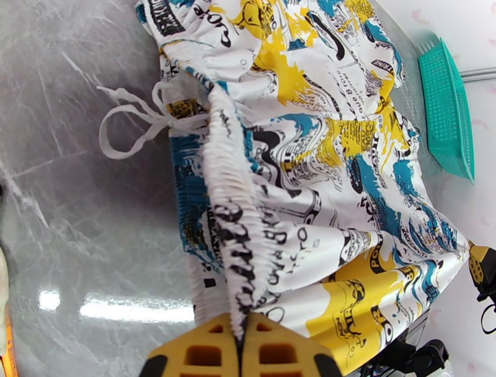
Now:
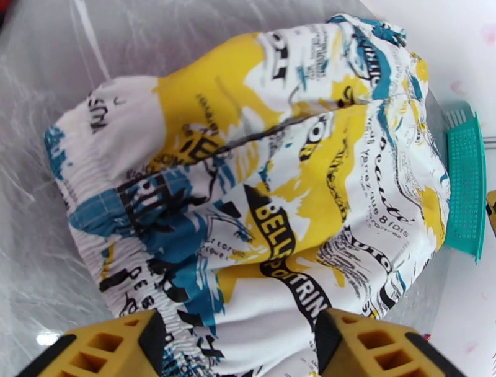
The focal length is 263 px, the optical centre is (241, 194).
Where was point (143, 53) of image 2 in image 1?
out of view
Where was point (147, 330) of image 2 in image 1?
on the gripper
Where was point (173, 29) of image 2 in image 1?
out of view
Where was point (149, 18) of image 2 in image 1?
out of view
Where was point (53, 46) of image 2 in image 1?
out of view
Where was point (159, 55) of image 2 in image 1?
out of view
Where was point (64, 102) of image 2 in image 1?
out of view
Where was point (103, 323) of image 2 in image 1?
on the gripper
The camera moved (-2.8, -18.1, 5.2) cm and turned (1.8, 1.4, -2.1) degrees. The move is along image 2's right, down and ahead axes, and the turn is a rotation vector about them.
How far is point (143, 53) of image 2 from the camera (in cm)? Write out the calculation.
Same point in image 1: out of view, so can't triangulate
Depth ≈ 12.5 cm
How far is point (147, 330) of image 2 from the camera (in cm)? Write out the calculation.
Same point in image 1: it moves with the camera, so can't triangulate
Depth ≈ 7.5 cm
